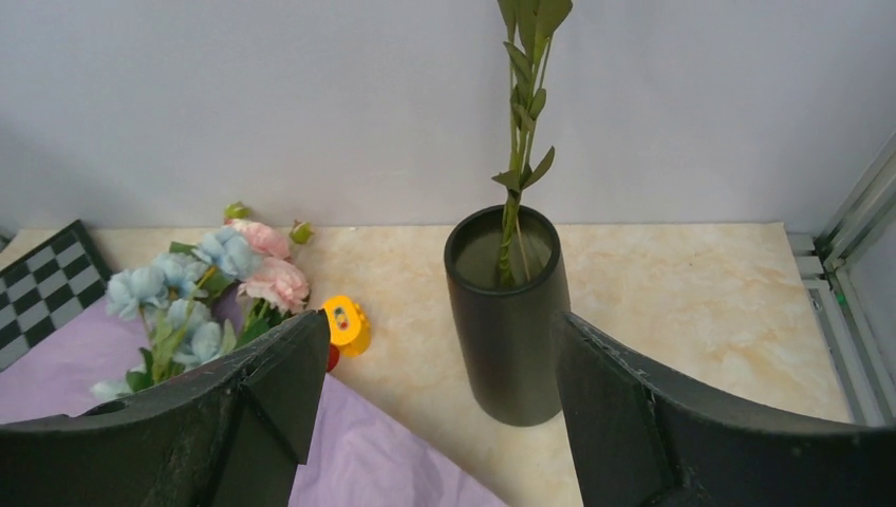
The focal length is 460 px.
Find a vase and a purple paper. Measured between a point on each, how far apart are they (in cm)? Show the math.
Vase: at (502, 316), depth ≈ 27.3 cm
Purple paper: at (374, 465), depth ≈ 38.2 cm
Offset across the image ≈ 16.8 cm
Depth offset = 38.2 - 27.3 = 10.9 cm
Straight-line distance = sqrt(offset across the image^2 + depth offset^2) = sqrt(16.8^2 + 10.9^2) = 20.0 cm
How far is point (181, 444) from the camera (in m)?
0.07
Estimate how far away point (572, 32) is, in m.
0.36
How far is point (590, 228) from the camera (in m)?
0.53
